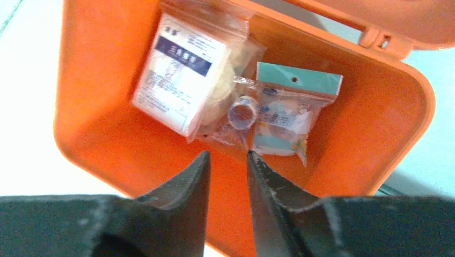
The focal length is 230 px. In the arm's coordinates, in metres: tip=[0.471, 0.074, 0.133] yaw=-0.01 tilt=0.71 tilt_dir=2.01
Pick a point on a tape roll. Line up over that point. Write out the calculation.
Tape roll: pixel (242, 114)
Spot straight below the gripper: (261, 123)
Error right in the picture ≈ -0.018 m
Error up in the picture ≈ 0.010 m
Picture right, in the arm's axes = (cos(yaw), sin(yaw)) = (cos(-0.01), sin(-0.01)) = (1.000, -0.010)
Picture up, in the arm's axes = (-sin(yaw), cos(yaw)) = (0.010, 1.000)
Move = error right × picture right + error up × picture up = -0.018 × (1.000, -0.010) + 0.010 × (0.010, 1.000) = (-0.018, 0.010) m
Target = tip + move = (0.471, 0.074) + (-0.018, 0.010) = (0.453, 0.084) m
Distance to move = √((-0.018)² + 0.010²) = 0.021 m
Already lined up (within 0.02 m)? 0.021 ≥ 0.02, so no
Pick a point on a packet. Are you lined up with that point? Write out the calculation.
Packet: pixel (203, 28)
Spot straight below the gripper: (261, 123)
Error right in the picture ≈ -0.047 m
Error up in the picture ≈ 0.089 m
Picture right, in the arm's axes = (cos(yaw), sin(yaw)) = (cos(-0.01), sin(-0.01)) = (1.000, -0.010)
Picture up, in the arm's axes = (-sin(yaw), cos(yaw)) = (0.010, 1.000)
Move = error right × picture right + error up × picture up = -0.047 × (1.000, -0.010) + 0.089 × (0.010, 1.000) = (-0.046, 0.089) m
Target = tip + move = (0.471, 0.074) + (-0.046, 0.089) = (0.425, 0.163) m
Distance to move = √((-0.046)² + 0.089²) = 0.100 m
Lined up (within 0.02 m)? 0.100 ≥ 0.02, so no
